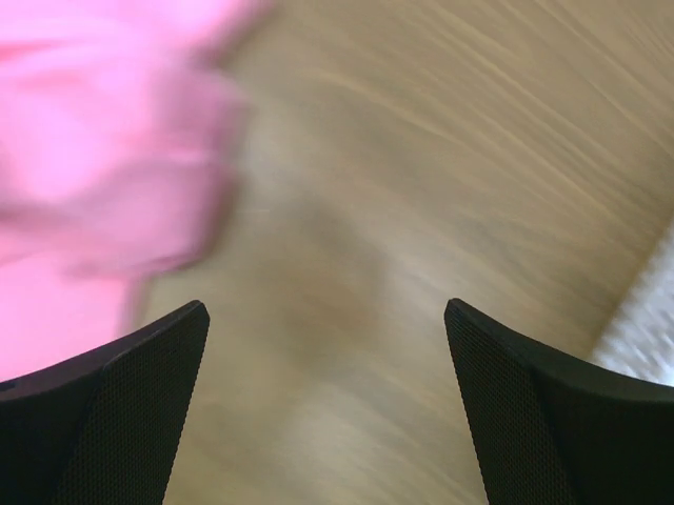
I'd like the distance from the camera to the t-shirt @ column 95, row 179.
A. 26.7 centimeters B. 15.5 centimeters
A
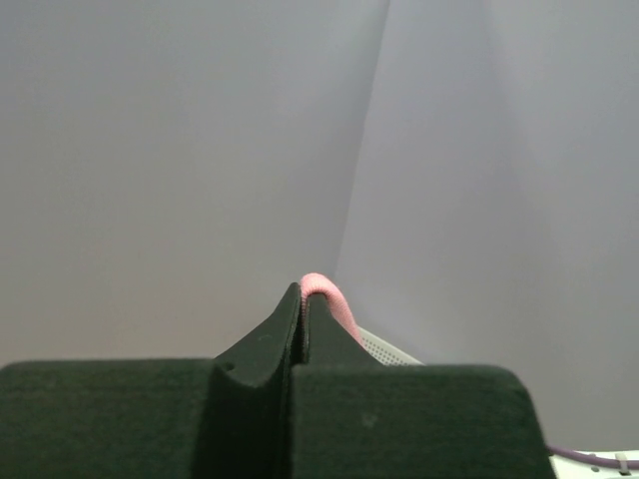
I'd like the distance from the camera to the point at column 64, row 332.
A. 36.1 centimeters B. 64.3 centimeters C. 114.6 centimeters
B
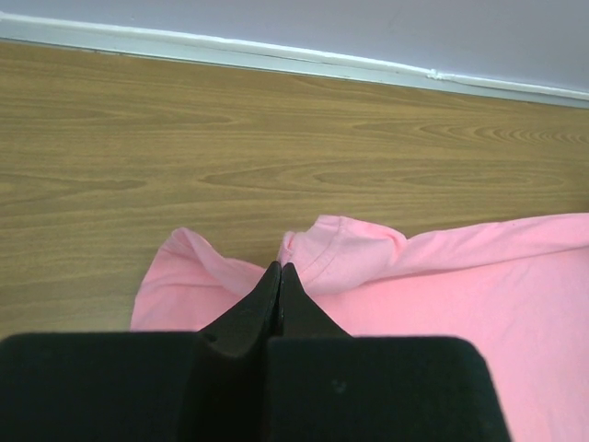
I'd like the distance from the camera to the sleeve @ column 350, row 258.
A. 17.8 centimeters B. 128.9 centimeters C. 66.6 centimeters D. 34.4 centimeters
D
